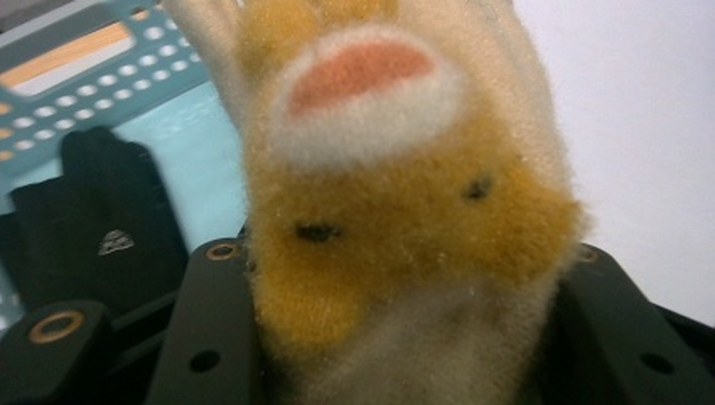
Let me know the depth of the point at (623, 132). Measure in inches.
The estimated depth of the point at (623, 132) from the camera is 10.1 in.
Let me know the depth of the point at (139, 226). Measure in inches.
The estimated depth of the point at (139, 226) from the camera is 8.6 in.
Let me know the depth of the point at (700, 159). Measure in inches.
The estimated depth of the point at (700, 159) from the camera is 9.7 in.
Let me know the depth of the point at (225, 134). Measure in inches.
The estimated depth of the point at (225, 134) from the camera is 10.5 in.
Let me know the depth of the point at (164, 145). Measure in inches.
The estimated depth of the point at (164, 145) from the camera is 10.5 in.
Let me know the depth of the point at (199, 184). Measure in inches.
The estimated depth of the point at (199, 184) from the camera is 10.1 in.
